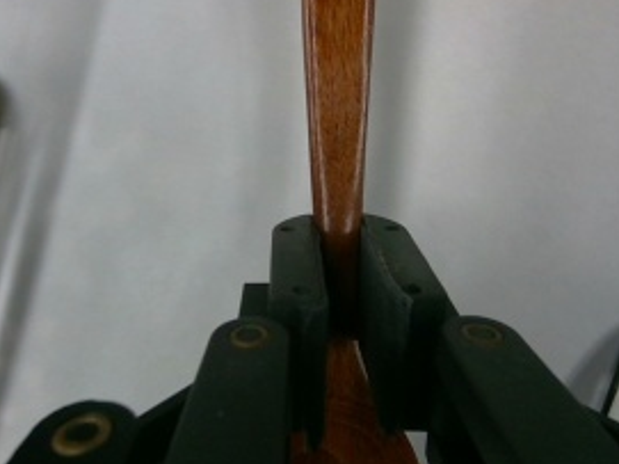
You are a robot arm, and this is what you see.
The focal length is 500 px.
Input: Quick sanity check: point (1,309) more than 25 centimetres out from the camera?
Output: no
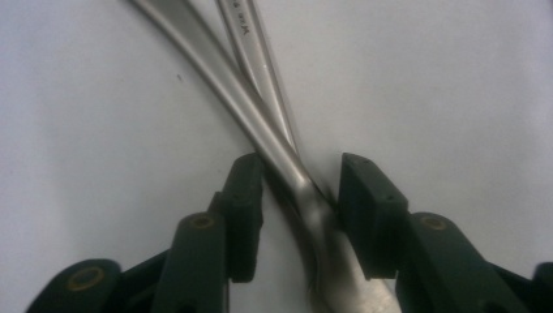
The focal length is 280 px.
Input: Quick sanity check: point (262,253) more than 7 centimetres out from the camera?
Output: yes
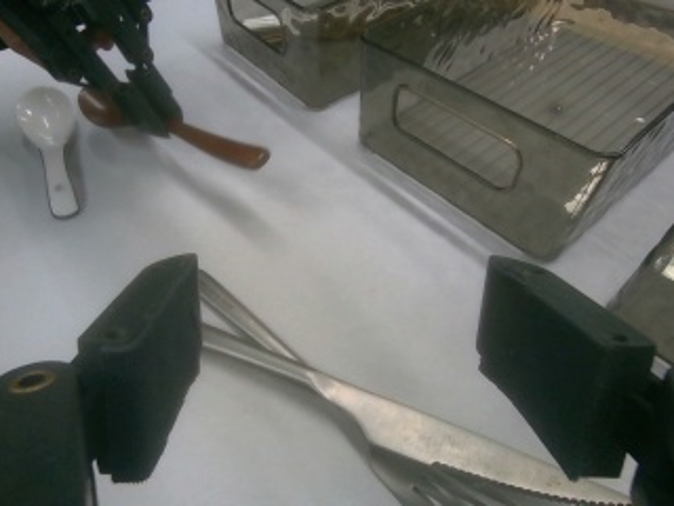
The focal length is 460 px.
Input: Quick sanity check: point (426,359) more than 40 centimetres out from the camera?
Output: no
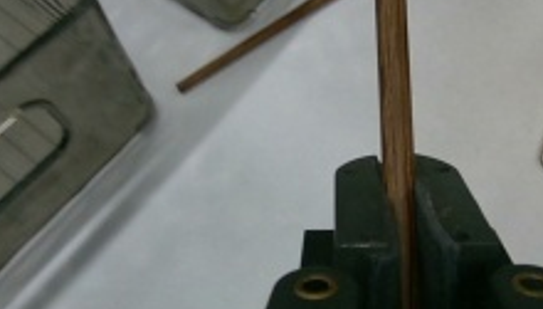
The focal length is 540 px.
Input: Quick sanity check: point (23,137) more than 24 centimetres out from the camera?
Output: no
